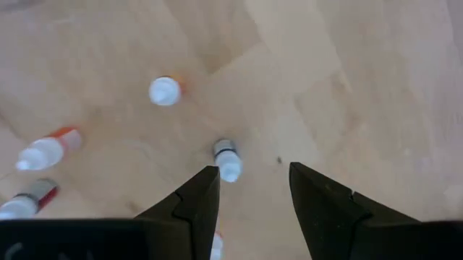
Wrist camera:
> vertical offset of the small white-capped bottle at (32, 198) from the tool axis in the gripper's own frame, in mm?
Move 45 millimetres down.
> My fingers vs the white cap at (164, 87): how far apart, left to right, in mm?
From here, 49 millimetres to the left.
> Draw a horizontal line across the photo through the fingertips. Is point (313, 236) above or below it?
In the photo, point (313, 236) is below the fingertips.
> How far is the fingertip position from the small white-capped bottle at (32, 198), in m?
Roughly 0.161 metres.
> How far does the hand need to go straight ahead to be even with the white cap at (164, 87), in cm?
Roughly 3.7 centimetres.
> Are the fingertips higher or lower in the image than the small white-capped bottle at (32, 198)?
In the image, the fingertips appear higher than the small white-capped bottle at (32, 198).
